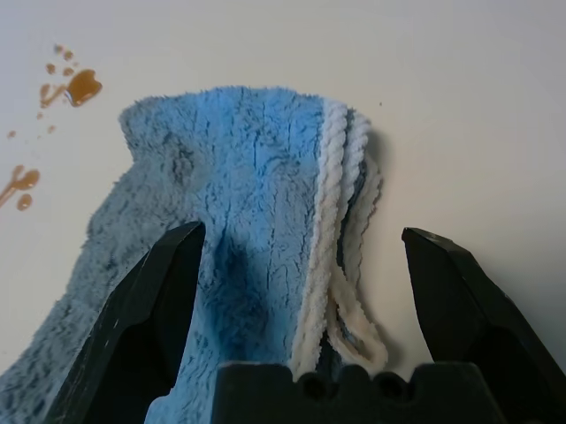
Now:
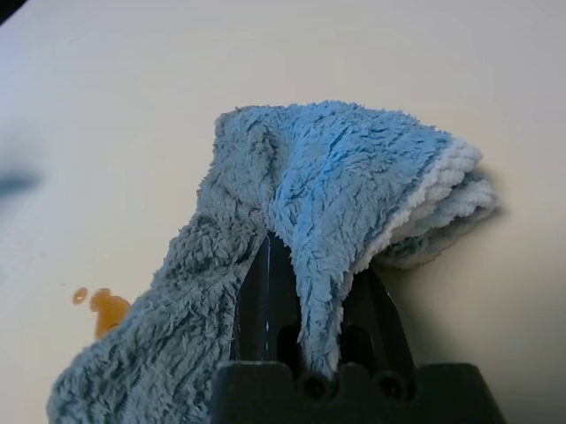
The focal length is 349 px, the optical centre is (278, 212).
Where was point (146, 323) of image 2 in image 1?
moved
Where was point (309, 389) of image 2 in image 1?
on the gripper
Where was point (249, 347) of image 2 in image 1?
on the gripper
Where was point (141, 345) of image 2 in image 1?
moved
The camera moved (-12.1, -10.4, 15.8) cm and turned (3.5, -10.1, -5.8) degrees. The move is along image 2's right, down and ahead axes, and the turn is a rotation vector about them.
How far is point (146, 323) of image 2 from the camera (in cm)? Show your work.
Same point in image 1: it moved, so can't triangulate
Estimated depth: about 10.6 cm
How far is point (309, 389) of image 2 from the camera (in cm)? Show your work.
Same point in image 1: it moves with the camera, so can't triangulate
Estimated depth: about 6.2 cm
